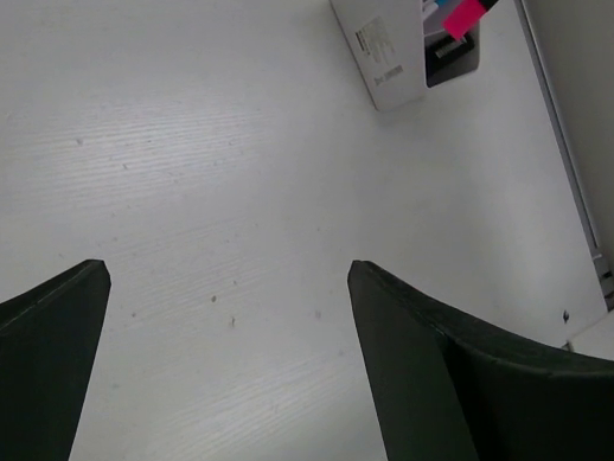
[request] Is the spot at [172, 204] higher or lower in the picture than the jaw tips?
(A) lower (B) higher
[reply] B
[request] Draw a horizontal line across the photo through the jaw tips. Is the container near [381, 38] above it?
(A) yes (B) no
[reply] A
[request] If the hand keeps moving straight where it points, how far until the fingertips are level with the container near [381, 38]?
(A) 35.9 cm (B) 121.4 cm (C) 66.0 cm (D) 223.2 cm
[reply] A
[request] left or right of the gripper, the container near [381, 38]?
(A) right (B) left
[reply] A
